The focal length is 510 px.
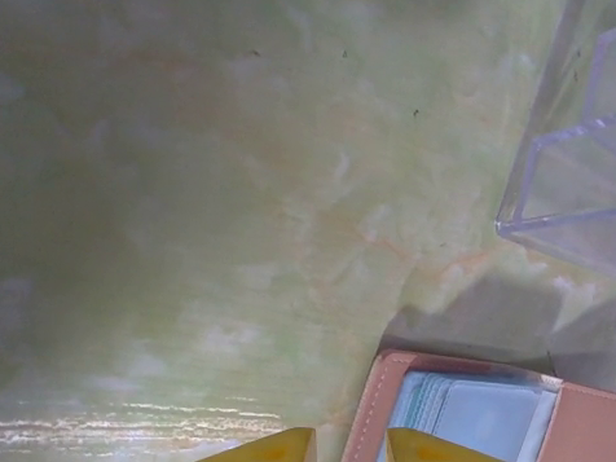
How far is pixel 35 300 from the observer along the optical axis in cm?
10.6

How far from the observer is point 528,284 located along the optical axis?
0.19m

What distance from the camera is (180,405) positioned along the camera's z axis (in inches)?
5.00

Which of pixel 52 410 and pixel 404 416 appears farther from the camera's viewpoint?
pixel 404 416

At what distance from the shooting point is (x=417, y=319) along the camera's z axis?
0.536 ft

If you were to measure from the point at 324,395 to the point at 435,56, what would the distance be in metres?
0.10

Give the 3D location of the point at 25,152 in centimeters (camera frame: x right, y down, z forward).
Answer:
(-5.3, -1.5, 10.1)

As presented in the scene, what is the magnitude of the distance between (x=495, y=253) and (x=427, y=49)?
0.246ft

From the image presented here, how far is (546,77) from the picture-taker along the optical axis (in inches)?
6.76

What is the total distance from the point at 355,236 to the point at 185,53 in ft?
0.21

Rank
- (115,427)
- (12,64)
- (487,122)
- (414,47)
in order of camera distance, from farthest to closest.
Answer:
(487,122), (414,47), (115,427), (12,64)

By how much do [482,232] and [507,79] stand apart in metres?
0.05

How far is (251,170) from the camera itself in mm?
124

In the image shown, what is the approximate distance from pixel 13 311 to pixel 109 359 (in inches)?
0.87

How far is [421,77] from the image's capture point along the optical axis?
0.474ft

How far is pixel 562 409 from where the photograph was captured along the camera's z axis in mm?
200

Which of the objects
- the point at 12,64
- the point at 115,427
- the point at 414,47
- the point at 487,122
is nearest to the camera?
the point at 12,64

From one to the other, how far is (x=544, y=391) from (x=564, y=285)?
45 millimetres

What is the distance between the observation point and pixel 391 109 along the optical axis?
142 mm

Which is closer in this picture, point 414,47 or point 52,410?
point 52,410

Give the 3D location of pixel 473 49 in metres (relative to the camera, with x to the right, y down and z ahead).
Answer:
(0.050, -0.054, 0.152)

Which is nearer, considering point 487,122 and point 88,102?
point 88,102

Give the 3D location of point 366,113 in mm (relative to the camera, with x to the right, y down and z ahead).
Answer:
(16, -32, 138)
